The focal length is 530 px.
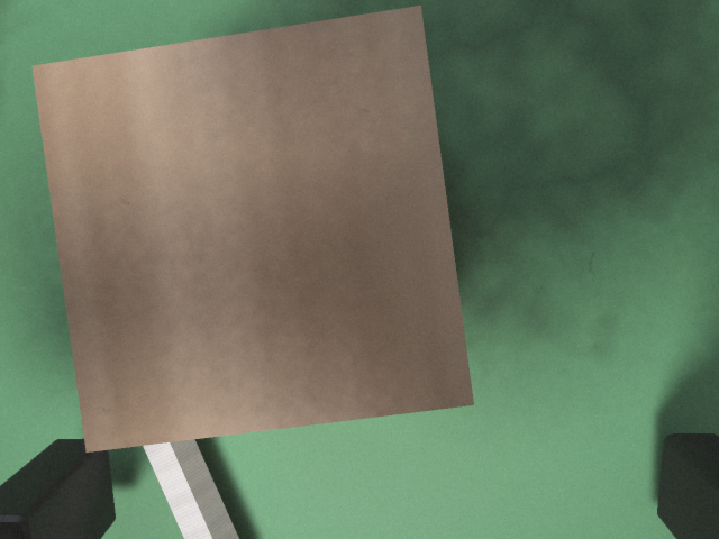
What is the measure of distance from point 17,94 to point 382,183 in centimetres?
7.6

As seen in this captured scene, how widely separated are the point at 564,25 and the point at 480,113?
0.76 inches

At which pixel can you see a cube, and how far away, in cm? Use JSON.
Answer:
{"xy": [254, 231], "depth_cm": 5.0}

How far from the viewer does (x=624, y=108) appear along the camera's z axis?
8.2 cm

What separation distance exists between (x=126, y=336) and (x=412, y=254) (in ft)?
0.092

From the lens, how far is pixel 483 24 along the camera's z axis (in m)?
0.084

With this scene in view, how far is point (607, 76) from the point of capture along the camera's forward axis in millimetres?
82

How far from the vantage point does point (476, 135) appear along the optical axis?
0.084 meters

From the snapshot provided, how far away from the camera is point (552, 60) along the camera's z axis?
8.3 cm

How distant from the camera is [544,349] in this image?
0.275 ft

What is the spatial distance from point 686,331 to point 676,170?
2.6cm

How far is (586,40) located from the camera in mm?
83

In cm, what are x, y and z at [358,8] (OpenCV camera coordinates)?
(0.0, -4.2, 8.6)

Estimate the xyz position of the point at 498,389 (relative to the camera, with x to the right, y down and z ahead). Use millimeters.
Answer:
(23, 19, 85)

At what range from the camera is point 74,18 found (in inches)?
3.53
